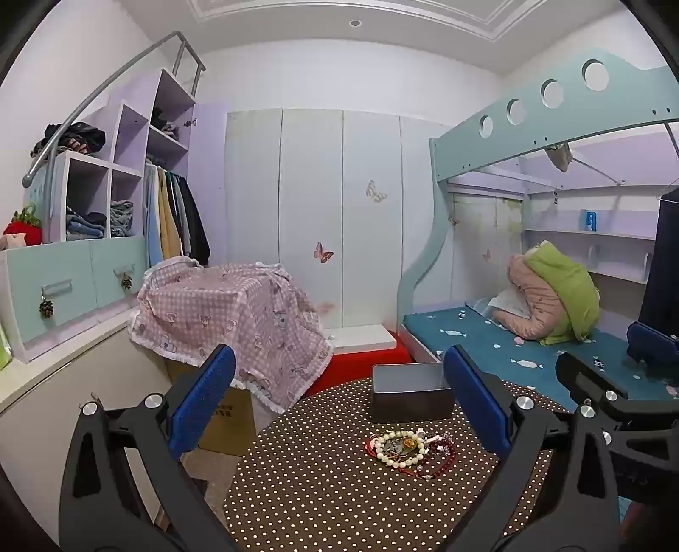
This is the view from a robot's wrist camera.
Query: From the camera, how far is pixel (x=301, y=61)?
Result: 1.397 m
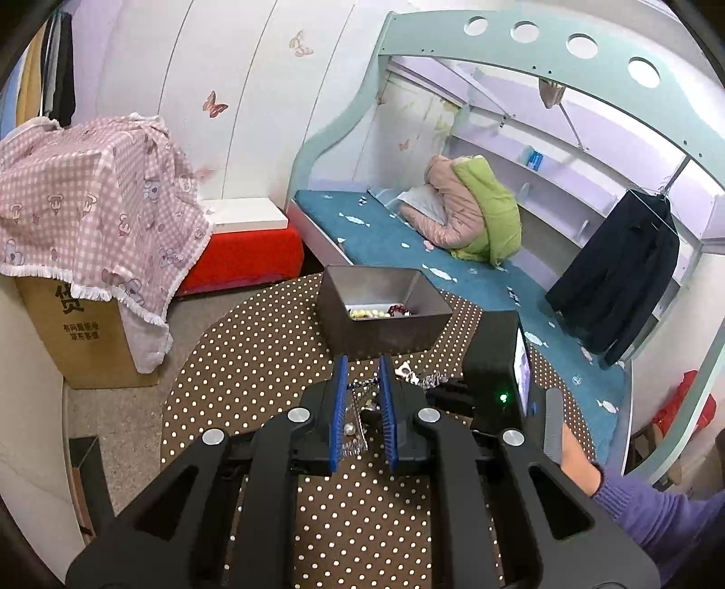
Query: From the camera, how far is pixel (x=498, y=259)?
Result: 1.419 m
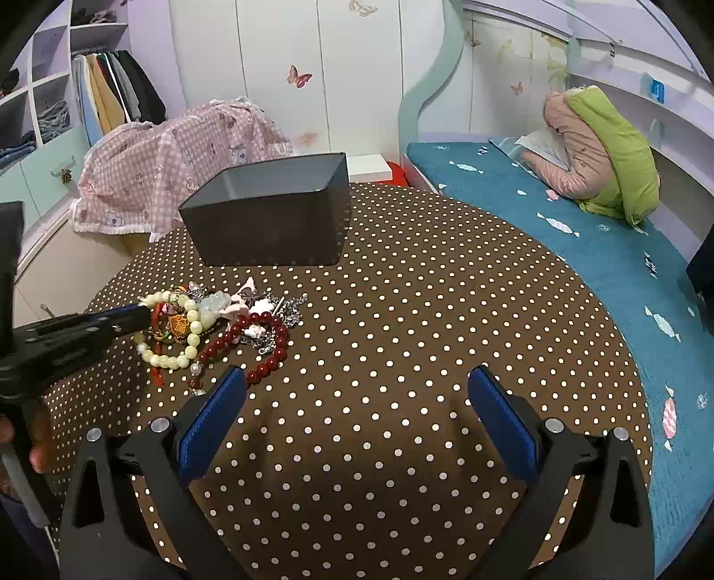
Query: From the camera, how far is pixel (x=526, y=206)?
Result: 0.823 m
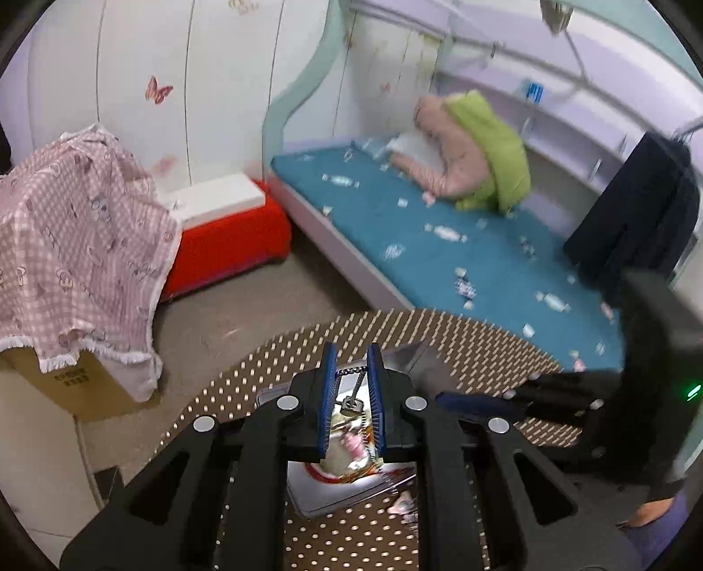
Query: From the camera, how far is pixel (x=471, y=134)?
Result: 0.999 m
